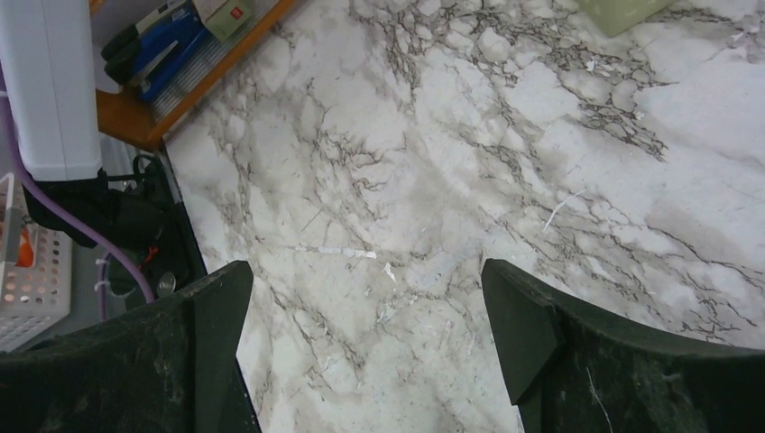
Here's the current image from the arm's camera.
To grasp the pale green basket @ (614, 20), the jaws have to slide right.
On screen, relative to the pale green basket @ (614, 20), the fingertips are lower.
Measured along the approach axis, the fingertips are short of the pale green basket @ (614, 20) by 21.5 centimeters.
